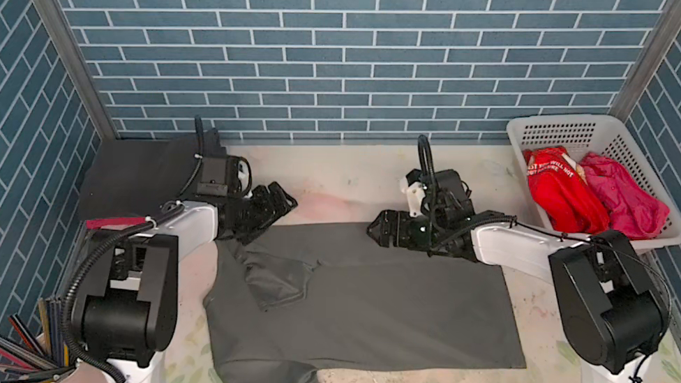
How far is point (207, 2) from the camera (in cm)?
98.6
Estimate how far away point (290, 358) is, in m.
0.900
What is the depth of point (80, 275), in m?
0.490
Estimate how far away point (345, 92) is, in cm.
115.8
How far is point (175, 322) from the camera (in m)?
0.596
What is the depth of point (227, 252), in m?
1.034
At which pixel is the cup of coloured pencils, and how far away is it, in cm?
(51, 366), 80.4 cm
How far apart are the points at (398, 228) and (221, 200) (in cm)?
31.0
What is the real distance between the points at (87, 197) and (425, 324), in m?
0.731
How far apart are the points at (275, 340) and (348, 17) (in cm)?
63.1
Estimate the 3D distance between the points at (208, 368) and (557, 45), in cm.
92.9
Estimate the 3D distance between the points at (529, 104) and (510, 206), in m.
0.248
